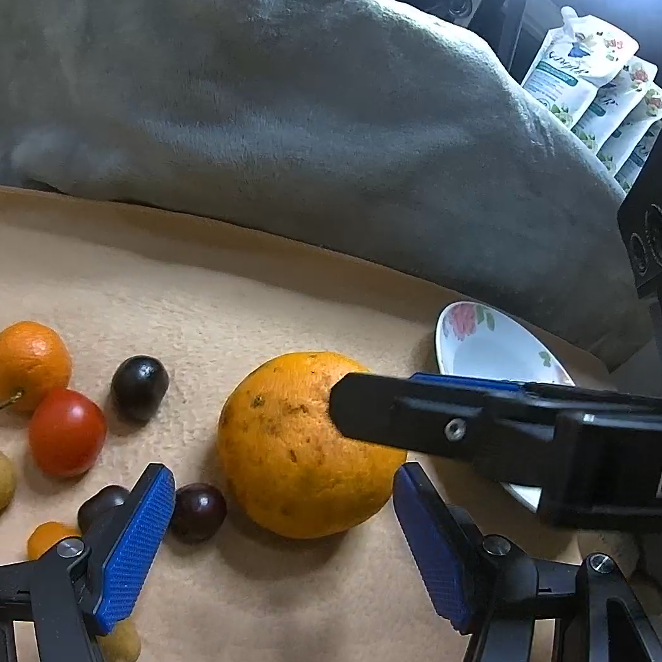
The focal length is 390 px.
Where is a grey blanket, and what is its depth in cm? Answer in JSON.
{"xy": [229, 105], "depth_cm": 17.2}
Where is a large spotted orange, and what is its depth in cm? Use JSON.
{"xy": [303, 444], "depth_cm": 12.3}
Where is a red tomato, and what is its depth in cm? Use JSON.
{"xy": [67, 431], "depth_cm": 12.1}
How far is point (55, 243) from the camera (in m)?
0.192
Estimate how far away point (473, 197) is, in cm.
21.6
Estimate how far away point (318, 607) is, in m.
0.134
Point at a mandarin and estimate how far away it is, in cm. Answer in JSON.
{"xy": [30, 359], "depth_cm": 12.4}
